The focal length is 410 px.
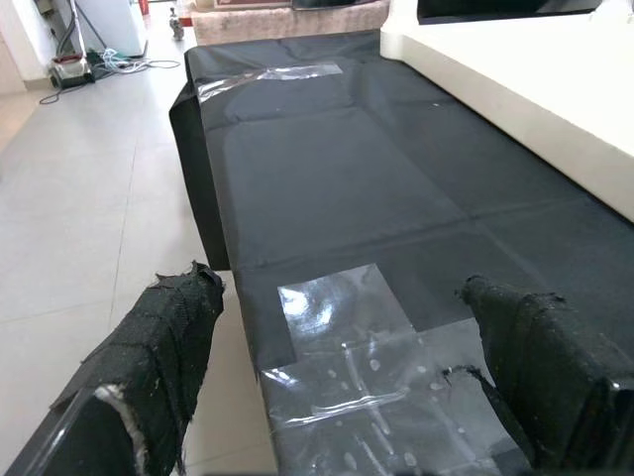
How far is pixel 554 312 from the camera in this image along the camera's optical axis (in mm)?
75

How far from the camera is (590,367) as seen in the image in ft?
0.205

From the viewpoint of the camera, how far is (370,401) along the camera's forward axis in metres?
0.160

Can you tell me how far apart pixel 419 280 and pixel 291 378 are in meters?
0.086

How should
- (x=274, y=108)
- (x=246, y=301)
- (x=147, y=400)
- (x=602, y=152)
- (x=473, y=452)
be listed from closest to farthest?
(x=147, y=400) < (x=473, y=452) < (x=246, y=301) < (x=602, y=152) < (x=274, y=108)

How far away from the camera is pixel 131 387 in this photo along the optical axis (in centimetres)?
6.1

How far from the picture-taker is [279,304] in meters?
0.204

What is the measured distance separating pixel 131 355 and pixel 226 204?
223 millimetres

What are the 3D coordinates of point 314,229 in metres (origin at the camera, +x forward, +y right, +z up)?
(0.252, -0.003, 0.004)

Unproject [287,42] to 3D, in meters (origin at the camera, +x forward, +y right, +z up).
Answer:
(0.673, -0.052, 0.326)

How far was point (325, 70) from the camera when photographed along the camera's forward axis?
517mm

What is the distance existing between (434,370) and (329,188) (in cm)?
15.6

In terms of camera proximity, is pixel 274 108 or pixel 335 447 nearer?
pixel 335 447

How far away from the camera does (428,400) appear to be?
15.8 centimetres

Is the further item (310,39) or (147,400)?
(310,39)

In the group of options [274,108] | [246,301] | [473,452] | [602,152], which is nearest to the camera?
[473,452]

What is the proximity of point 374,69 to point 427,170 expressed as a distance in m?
0.274

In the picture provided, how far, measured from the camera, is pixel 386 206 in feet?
0.884

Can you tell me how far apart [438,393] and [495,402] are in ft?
0.254

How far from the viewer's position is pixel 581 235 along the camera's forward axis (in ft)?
0.779

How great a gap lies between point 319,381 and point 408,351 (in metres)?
0.042

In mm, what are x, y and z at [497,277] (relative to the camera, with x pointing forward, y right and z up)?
(212, 95, -21)

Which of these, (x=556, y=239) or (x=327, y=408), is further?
(x=556, y=239)
